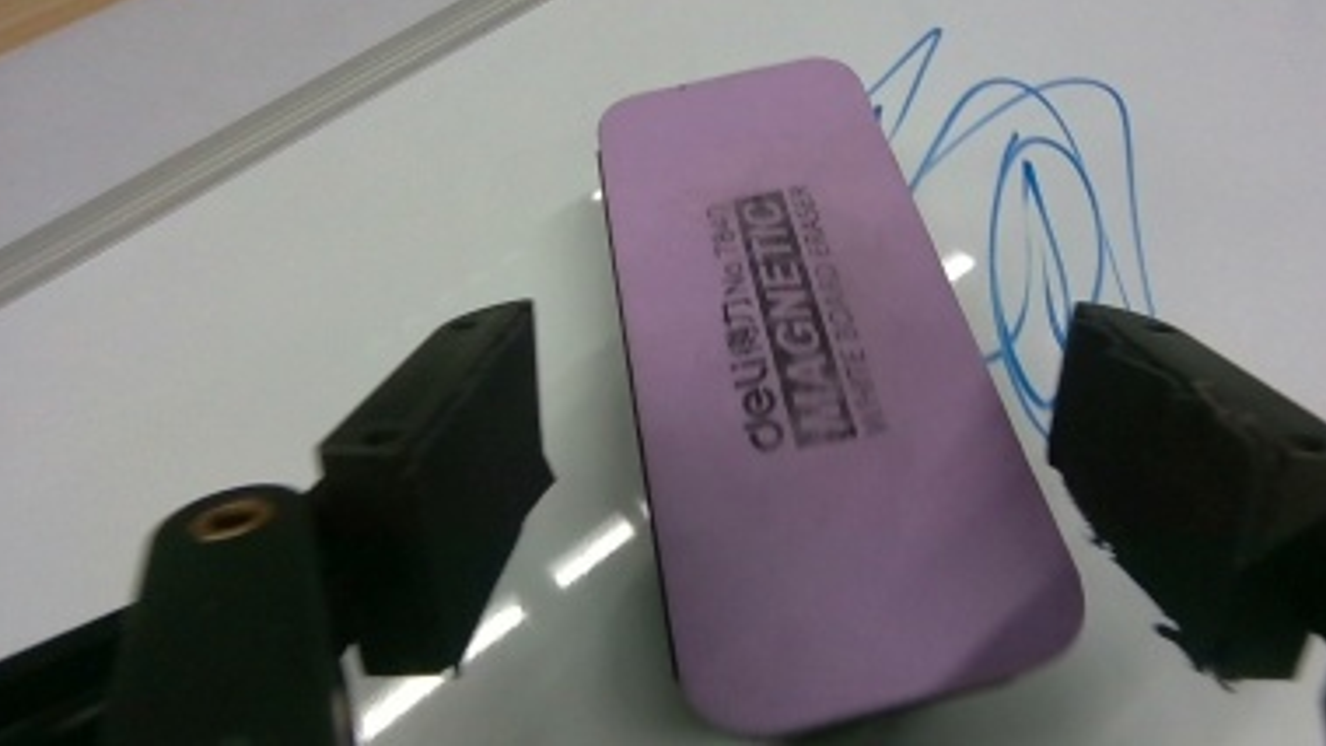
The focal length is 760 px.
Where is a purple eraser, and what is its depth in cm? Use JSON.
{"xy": [869, 579], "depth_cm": 9.6}
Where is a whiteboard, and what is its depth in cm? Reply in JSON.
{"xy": [1236, 40], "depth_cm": 17.8}
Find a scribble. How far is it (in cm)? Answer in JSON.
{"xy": [1030, 152], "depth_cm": 16.5}
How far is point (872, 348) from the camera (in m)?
0.113
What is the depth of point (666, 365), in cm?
11.5
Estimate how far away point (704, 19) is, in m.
0.200
